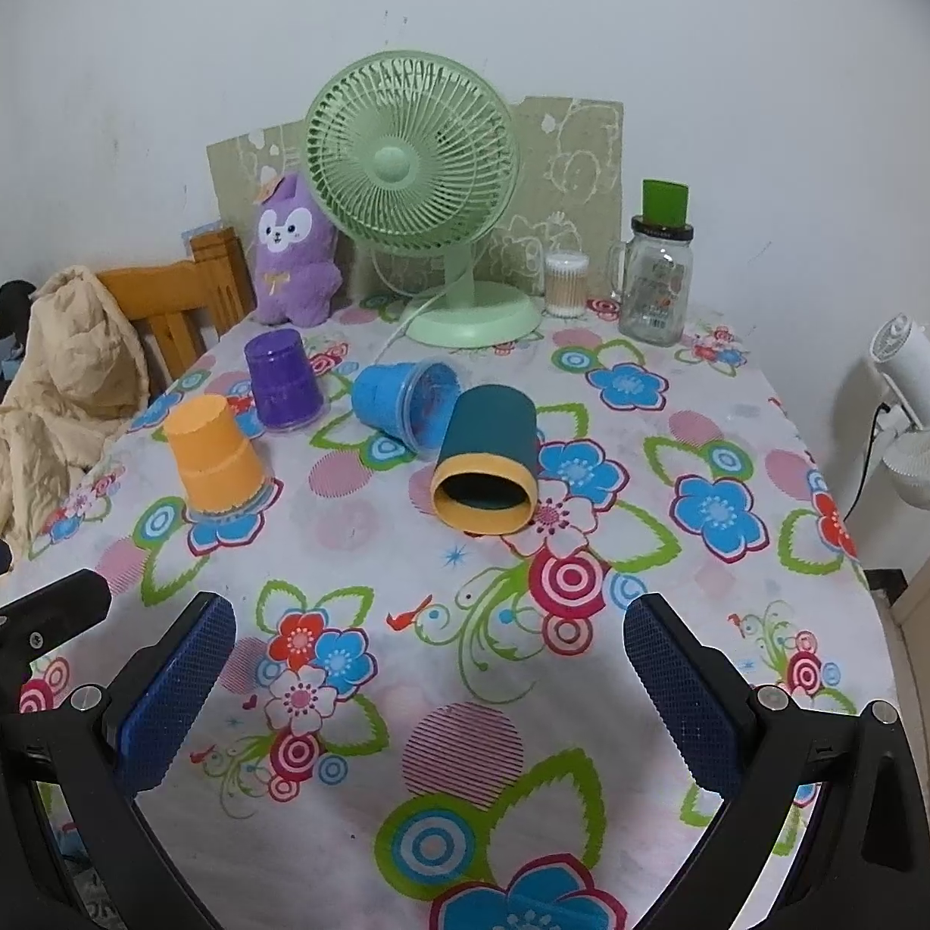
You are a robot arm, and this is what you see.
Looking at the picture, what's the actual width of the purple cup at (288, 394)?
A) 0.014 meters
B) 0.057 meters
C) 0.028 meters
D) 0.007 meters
B
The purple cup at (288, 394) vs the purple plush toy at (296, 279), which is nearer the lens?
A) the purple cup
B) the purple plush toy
A
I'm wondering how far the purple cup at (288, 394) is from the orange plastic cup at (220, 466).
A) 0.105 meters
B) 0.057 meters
A
